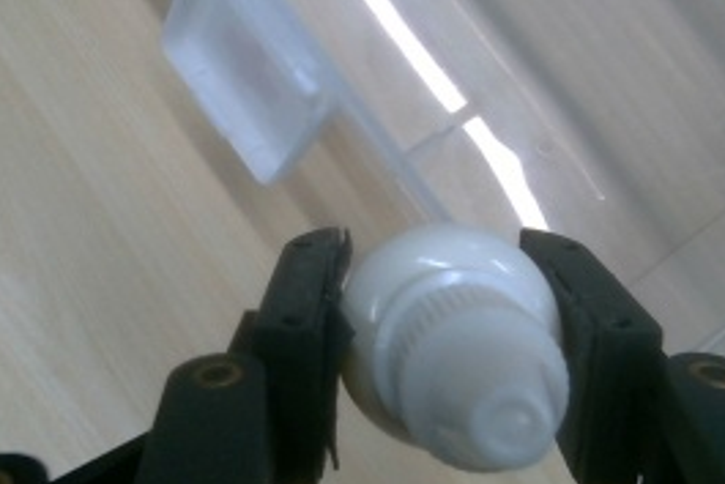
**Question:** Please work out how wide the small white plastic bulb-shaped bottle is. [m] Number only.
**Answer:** 0.028

